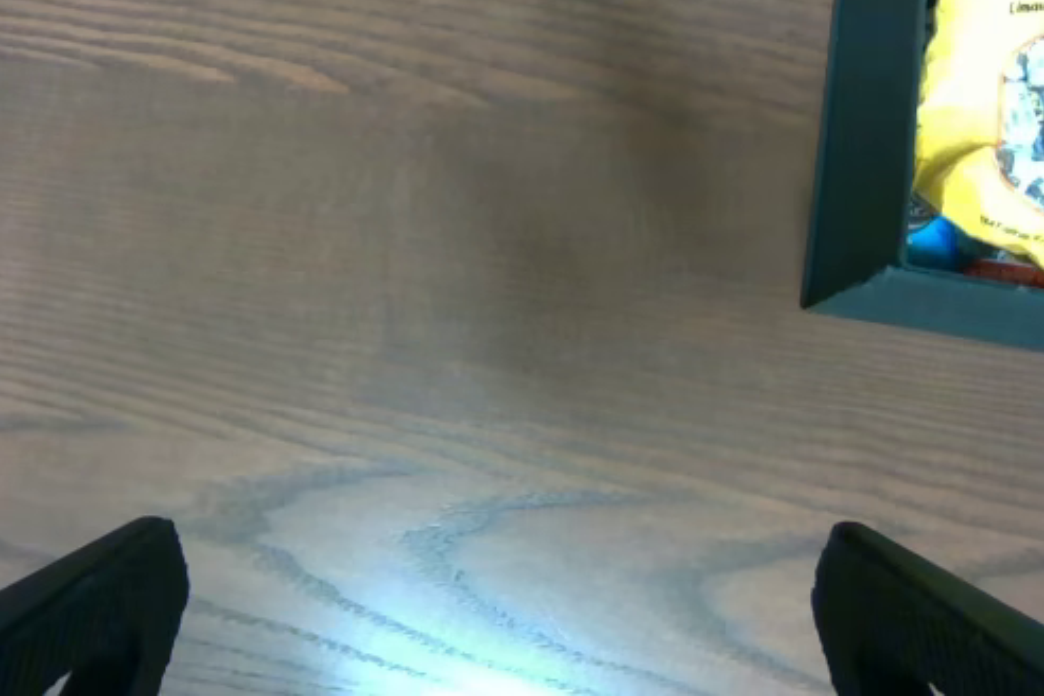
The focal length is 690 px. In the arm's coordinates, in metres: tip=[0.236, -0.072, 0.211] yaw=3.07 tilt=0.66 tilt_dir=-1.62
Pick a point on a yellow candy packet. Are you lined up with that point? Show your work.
Yellow candy packet: at (1036, 77)
Going straight down, the gripper lands at: (497, 490)
Gap right in the image ≈ 0.206 m
Gap up in the image ≈ 0.159 m
Image right, in the arm's axes = (cos(yaw), sin(yaw)) = (cos(3.07), sin(3.07)) = (-0.997, 0.072)
Image up, in the arm's axes = (-sin(yaw), cos(yaw)) = (-0.072, -0.997)
Move = gap right × image right + gap up × image up = 0.206 × (-0.997, 0.072) + 0.159 × (-0.072, -0.997) = (-0.217, -0.144) m
New position = tip + move = (0.236, -0.072) + (-0.217, -0.144) = (0.019, -0.216) m
Distance to move = √((-0.217)² + (-0.144)²) = 0.260 m
Lined up (within 0.02 m)? 0.260 ≥ 0.02, so no
